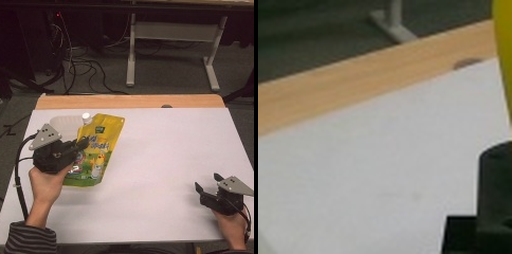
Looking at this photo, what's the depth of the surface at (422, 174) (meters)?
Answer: That's 0.407 metres.
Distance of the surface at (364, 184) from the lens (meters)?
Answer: The surface at (364, 184) sits about 0.400 metres away.
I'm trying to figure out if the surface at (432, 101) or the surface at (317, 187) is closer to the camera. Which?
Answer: The surface at (317, 187) is nearer the lens.
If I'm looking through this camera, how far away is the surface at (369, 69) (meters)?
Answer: Roughly 0.558 metres from the viewpoint.
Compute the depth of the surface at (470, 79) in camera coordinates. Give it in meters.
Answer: 0.515 metres or so.
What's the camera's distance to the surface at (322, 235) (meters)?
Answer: Somewhere near 0.362 metres.
